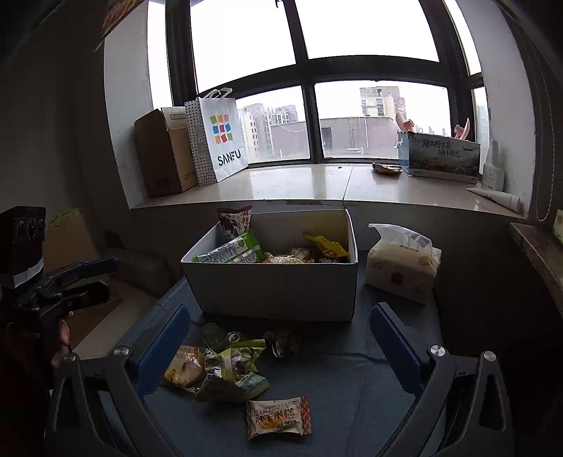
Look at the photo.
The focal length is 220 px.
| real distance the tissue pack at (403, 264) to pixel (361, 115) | 32.1 in |
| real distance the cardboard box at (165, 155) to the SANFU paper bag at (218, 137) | 10.0 in |
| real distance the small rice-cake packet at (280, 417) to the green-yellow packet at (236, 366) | 3.3 in |
